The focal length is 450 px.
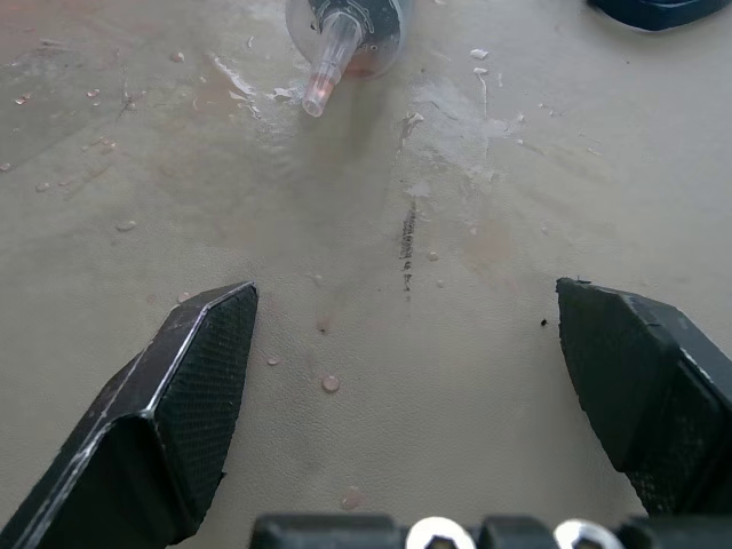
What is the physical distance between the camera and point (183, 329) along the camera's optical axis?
7.3 cm

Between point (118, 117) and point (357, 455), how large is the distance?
0.386 ft

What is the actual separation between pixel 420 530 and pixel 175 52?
6.06 inches

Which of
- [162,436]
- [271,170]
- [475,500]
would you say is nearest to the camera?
[162,436]

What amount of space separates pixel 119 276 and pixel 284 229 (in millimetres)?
42

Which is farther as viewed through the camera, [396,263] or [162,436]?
[396,263]

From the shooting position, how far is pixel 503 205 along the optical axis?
0.410 feet

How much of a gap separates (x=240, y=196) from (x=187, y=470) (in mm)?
76

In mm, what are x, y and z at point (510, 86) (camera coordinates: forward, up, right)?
(146, 61, 49)

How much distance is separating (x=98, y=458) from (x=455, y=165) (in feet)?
0.36

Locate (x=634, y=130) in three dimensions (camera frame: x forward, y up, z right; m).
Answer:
(0.140, 0.045, 0.086)

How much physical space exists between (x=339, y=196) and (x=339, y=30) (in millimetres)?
45

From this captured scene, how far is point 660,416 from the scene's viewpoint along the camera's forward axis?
0.07 metres

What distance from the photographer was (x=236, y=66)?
144 millimetres

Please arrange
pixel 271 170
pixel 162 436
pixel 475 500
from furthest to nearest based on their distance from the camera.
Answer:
pixel 271 170 → pixel 475 500 → pixel 162 436

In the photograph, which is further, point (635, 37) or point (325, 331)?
point (635, 37)

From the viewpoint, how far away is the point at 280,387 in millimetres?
98

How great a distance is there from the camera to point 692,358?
63 mm

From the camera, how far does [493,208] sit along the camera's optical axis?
124 millimetres

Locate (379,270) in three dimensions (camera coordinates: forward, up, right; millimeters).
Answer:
(114, 1, 5)

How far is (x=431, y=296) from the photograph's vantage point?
0.11 meters

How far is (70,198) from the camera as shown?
119 millimetres
